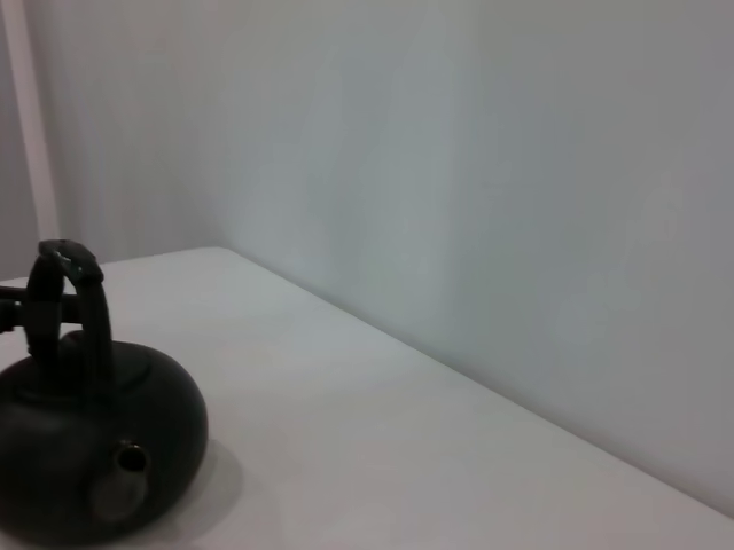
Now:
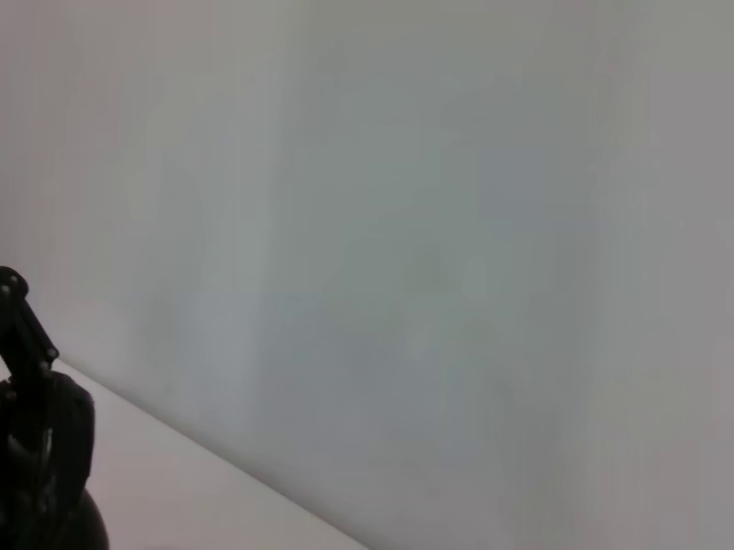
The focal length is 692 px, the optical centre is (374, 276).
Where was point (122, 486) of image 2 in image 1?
[328, 370]
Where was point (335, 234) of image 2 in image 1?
[528, 113]
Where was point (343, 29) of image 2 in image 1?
out of view
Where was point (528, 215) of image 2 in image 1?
out of view
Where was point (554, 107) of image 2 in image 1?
out of view
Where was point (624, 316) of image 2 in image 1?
out of view
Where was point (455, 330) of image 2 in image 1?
[670, 206]
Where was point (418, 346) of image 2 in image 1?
[624, 226]
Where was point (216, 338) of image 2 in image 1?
[403, 232]
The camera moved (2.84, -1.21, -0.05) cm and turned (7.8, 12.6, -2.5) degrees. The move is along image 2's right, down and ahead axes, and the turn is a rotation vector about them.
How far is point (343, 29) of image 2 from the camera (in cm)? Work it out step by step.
Match in image 1: out of view, so can't triangulate
Depth: about 46.0 cm
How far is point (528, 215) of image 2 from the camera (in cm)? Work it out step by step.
Match in image 1: out of view, so can't triangulate
Depth: about 39.4 cm
